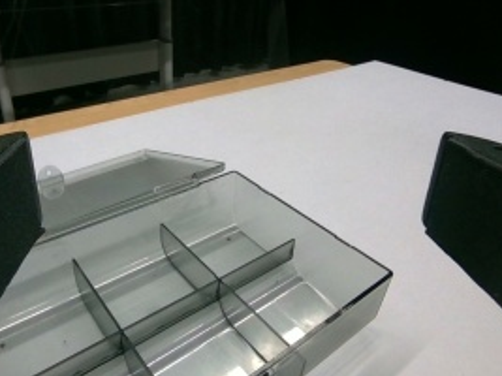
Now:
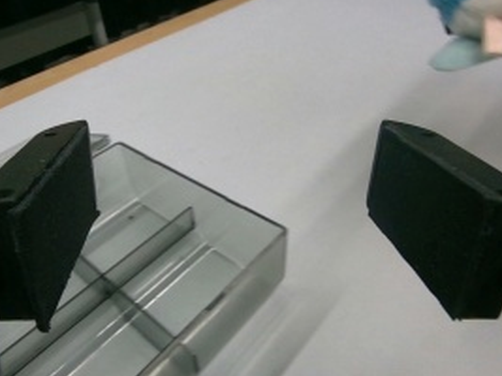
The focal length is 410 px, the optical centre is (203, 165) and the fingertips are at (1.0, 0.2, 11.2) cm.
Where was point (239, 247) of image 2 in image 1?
[335, 283]
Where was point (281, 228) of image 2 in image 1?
[387, 270]
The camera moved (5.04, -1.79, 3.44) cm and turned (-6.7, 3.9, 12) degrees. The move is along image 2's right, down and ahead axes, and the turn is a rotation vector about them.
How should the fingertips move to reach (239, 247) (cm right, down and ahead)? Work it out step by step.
Same point in image 1: (335, 283)
Lens distortion: small
With the camera's turn undone = (335, 283) rotated by (6.7, -3.9, -12) degrees = (318, 205)
Parallax in x = 318 - 239 = 79 px
Pixels from centre = 318 - 203 = 115 px
Depth = (focal length * move right - pixels from centre * move ahead) / parallax = (410 * 5.04 - 115 * 3.44) / 79 = (2066.4 - 395.6) / 79 = 1670.8 / 79 = 21.1 cm
Right of the camera = (x - centre x) * depth / focal length = (239 - 203) * 21.1 / 410 = 1.9 cm
Down from the camera = (y - centre y) * depth / focal length = (247 - 165) * 21.1 / 410 = 4.2 cm
From the fingertips = (right, down, depth) - fingertips = (1.9, 4.2, 21.1) - (1.0, 0.2, 11.2) = (0.9, 4.0, 9.9) cm
Between the fingers? no
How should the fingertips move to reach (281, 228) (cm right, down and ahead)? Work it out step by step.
Same point in image 1: (387, 270)
Lens distortion: small
With the camera's turn undone = (387, 270) rotated by (6.7, -3.9, -12) degrees = (364, 183)
Parallax in x = 364 - 281 = 83 px
Pixels from centre = 364 - 203 = 161 px
Depth = (focal length * move right - pixels from centre * move ahead) / parallax = (410 * 5.04 - 161 * 3.44) / 83 = (2066.4 - 553.84) / 83 = 1512.56 / 83 = 18.2 cm
Right of the camera = (x - centre x) * depth / focal length = (281 - 203) * 18.2 / 410 = 3.5 cm
Down from the camera = (y - centre y) * depth / focal length = (228 - 165) * 18.2 / 410 = 2.8 cm
From the fingertips = (right, down, depth) - fingertips = (3.5, 2.8, 18.2) - (1.0, 0.2, 11.2) = (2.5, 2.6, 7.0) cm
Between the fingers? no
